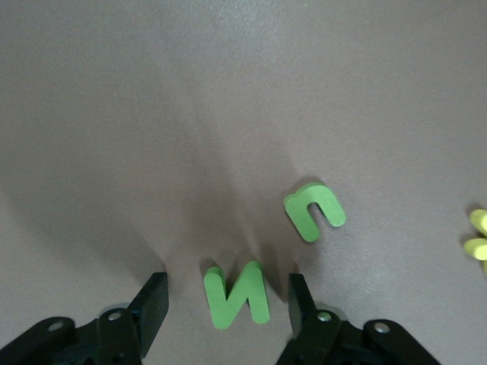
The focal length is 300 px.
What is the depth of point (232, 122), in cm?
13.9
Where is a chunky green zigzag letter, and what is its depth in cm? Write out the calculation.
Pixel: (249, 287)
Endpoints: (207, 299), (265, 291)
Span in pixels = √((265 − 207)² + (299 − 291)²) = 59 px
True span ≈ 2.9 cm
Distance = focal length × true span / span in pixels = 300 × 2.9 / 59 = 14.7 cm
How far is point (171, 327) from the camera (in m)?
0.159
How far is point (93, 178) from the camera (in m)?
0.146
